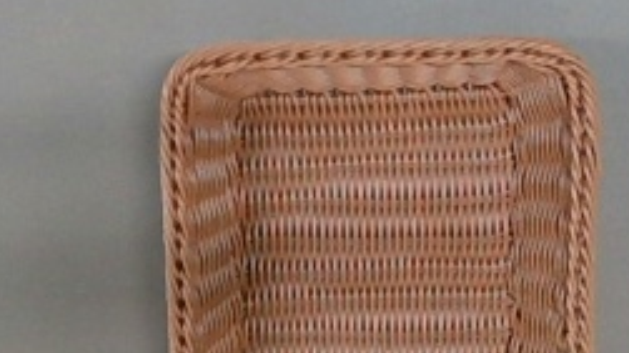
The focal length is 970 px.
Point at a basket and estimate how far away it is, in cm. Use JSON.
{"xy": [382, 204], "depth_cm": 60.0}
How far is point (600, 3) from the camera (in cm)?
58.9
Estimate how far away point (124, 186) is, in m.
0.604
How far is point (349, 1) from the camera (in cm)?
59.1
